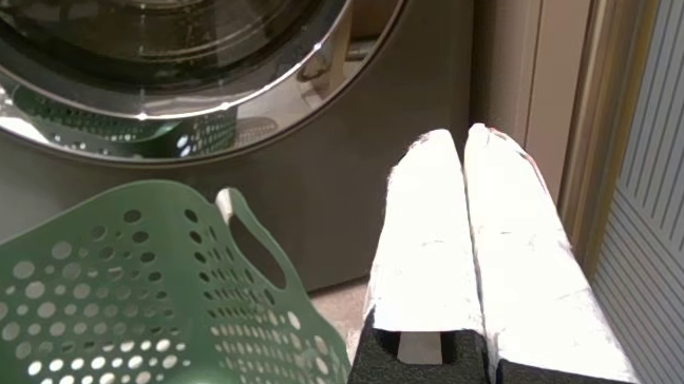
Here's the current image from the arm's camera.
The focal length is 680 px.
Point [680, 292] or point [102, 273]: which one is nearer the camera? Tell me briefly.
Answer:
Point [680, 292] is closest.
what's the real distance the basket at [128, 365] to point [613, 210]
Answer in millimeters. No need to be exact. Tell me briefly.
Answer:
Around 599 mm.
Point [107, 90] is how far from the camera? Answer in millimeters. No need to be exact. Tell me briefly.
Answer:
Approximately 717 mm.
